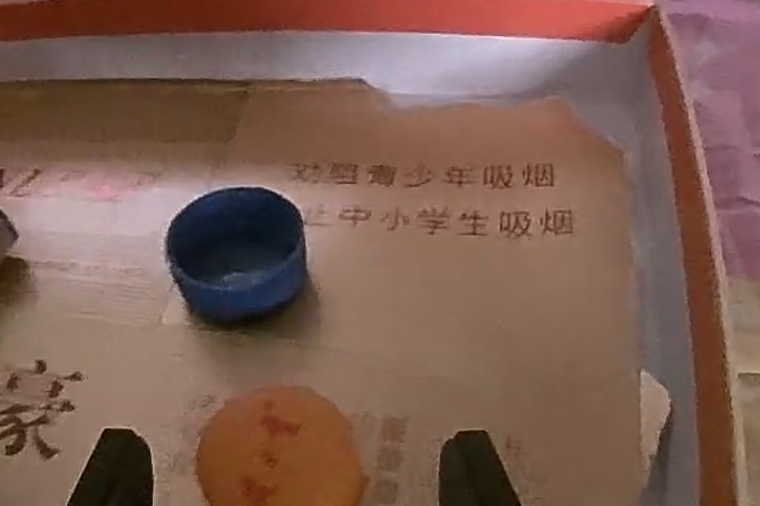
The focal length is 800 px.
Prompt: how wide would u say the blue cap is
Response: Approximately 2.9 centimetres.

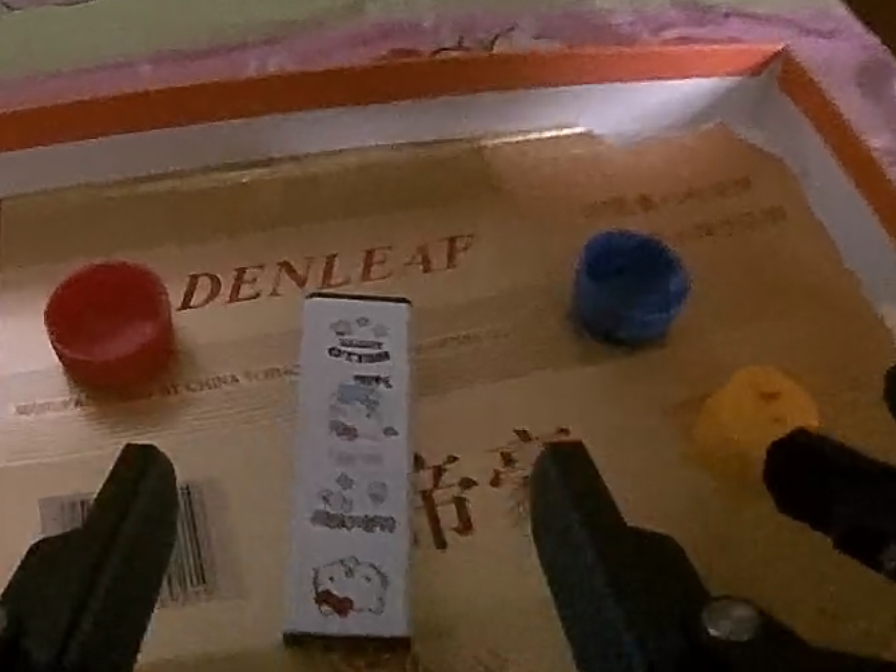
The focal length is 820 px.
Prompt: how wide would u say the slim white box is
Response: Approximately 2.3 centimetres.

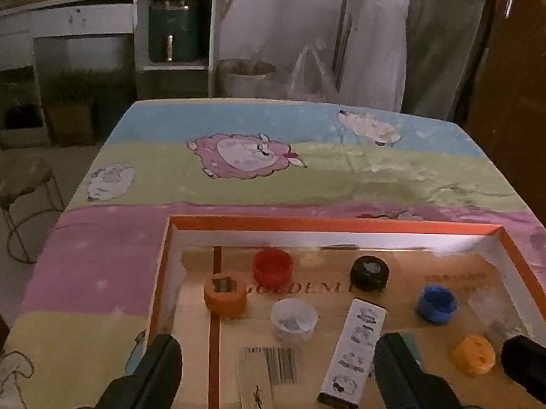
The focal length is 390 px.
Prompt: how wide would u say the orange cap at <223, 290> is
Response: Approximately 2.8 centimetres.

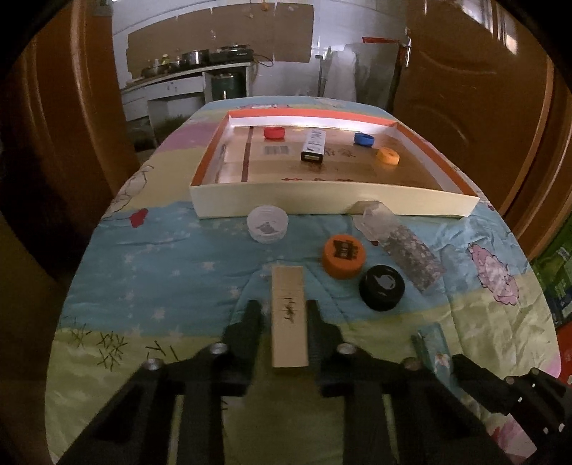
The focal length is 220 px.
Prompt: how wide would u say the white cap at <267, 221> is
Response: Approximately 3.0 centimetres.

